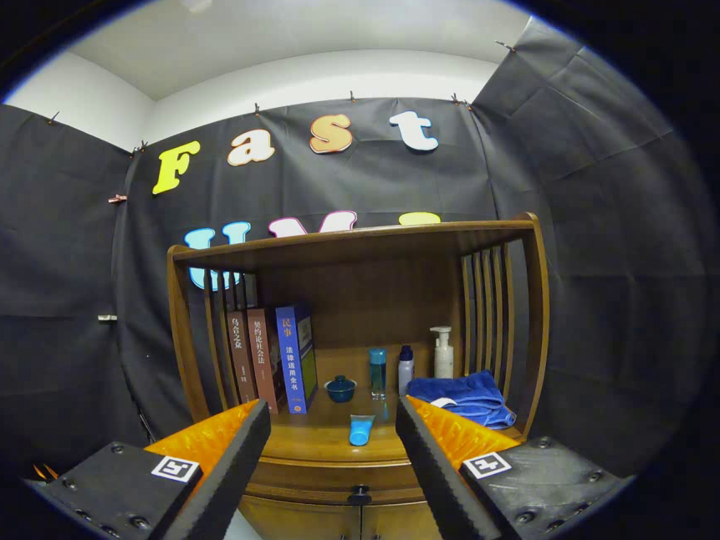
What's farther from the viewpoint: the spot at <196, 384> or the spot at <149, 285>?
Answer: the spot at <149, 285>
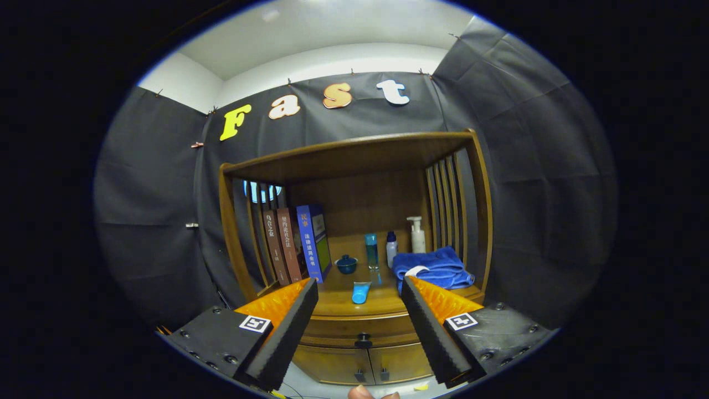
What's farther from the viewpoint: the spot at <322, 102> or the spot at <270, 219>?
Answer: the spot at <322, 102>
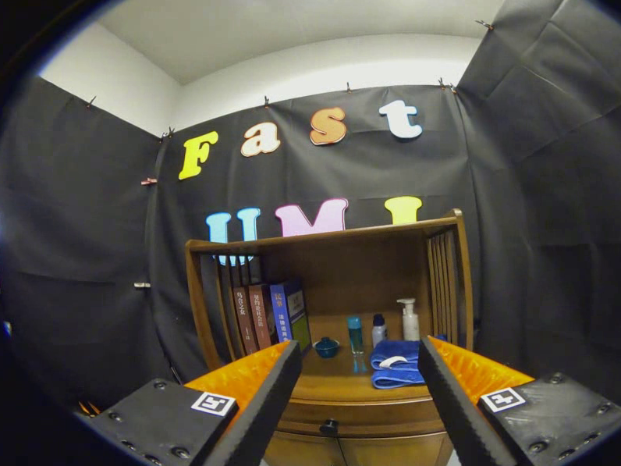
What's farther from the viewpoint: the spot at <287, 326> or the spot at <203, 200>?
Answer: the spot at <203, 200>
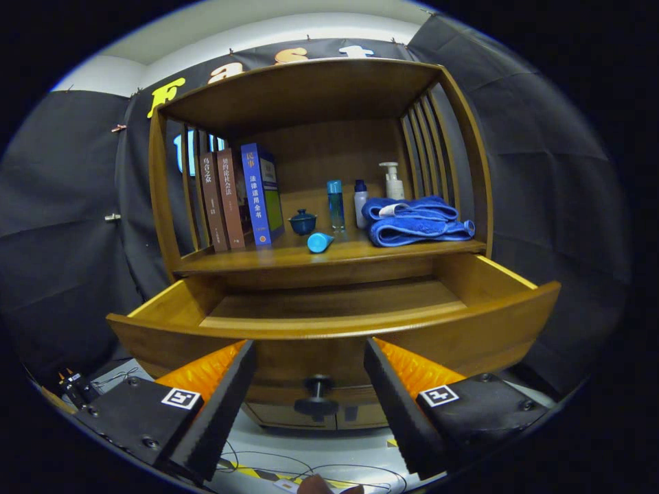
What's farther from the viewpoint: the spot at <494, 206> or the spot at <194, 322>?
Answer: the spot at <494, 206>
